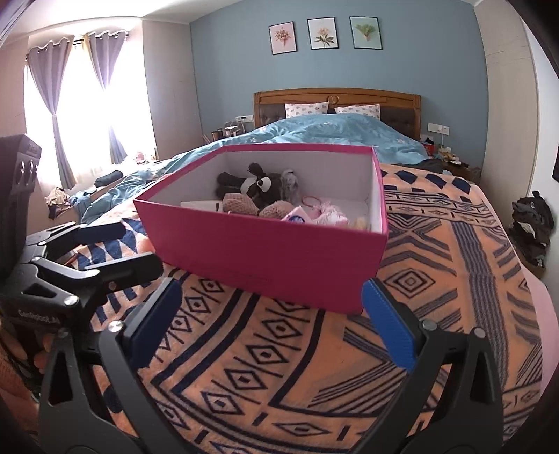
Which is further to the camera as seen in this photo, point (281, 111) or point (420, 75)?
point (281, 111)

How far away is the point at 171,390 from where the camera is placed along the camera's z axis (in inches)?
5.20

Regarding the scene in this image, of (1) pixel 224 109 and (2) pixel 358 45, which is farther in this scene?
(1) pixel 224 109

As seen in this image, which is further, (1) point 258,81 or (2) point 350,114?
(1) point 258,81

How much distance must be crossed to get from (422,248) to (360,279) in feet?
0.546

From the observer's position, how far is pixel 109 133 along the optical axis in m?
1.804

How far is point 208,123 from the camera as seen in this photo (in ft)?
8.870

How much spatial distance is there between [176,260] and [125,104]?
8.648 feet

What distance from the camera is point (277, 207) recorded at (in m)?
0.271

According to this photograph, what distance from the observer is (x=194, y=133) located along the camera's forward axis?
105.72 inches

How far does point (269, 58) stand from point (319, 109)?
0.913m

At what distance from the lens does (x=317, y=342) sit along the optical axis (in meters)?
0.174

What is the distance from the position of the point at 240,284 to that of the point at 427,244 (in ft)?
0.880

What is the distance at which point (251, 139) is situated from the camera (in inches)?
59.36

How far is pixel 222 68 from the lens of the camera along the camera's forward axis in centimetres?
221.0

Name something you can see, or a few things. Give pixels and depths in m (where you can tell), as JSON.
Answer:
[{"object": "pink box", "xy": [265, 258], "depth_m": 0.190}, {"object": "dark plush bear", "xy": [258, 185], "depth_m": 0.361}, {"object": "pink pouch", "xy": [324, 211], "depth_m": 0.272}, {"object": "blanket", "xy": [453, 279]}]

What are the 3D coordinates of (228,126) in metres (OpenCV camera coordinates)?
(-0.547, -1.187, 2.551)

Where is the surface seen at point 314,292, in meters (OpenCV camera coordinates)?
(0.041, 0.069, 0.192)
